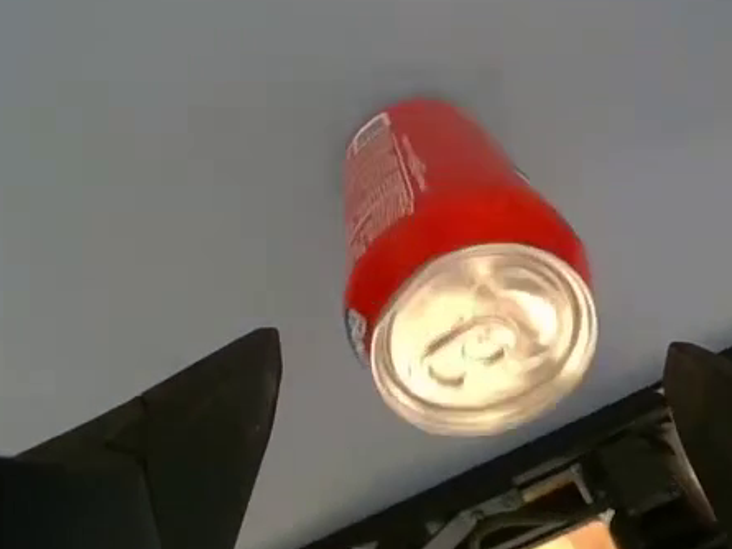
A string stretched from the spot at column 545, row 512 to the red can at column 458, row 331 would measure 24.4 cm.
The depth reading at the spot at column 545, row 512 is 30.4 cm.
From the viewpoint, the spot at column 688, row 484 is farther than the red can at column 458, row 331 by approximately 13.7 cm.
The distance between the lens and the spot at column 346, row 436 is 31.0 cm.
